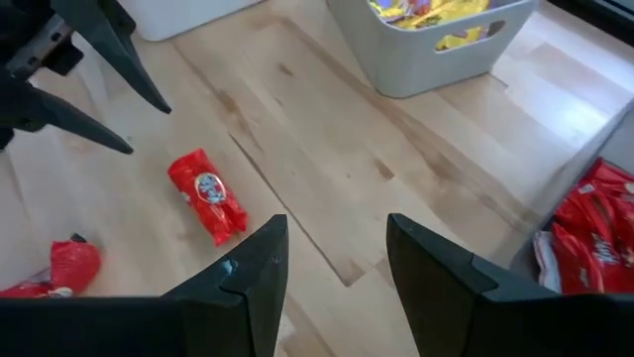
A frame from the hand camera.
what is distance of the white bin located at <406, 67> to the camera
Its depth is about 25.8cm.
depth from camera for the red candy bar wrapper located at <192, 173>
The red candy bar wrapper located at <192, 173> sits about 26.0cm away.
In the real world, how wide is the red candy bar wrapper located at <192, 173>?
3.0cm
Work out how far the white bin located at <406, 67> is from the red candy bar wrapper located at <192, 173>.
Best guess: 19.2cm.
